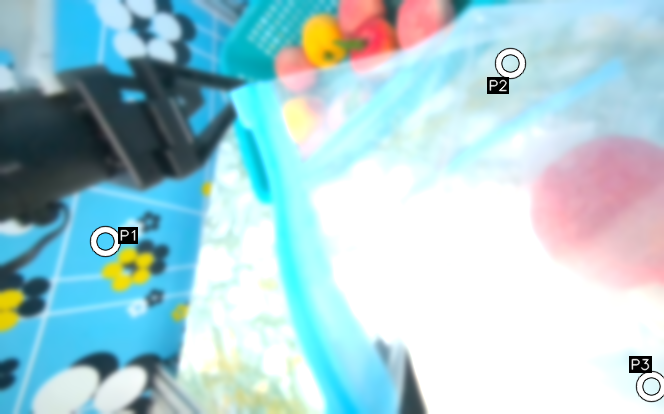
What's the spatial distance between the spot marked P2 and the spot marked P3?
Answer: around 287 mm
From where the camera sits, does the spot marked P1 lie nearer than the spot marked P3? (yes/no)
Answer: no
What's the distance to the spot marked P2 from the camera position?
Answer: around 267 mm
